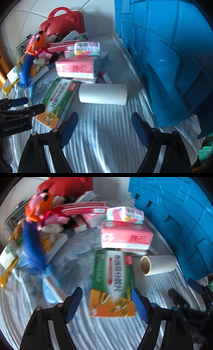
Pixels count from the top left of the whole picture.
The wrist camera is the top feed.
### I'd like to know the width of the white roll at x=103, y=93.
4.2cm or so.

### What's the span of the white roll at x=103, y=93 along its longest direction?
Around 9.8cm, longest side.

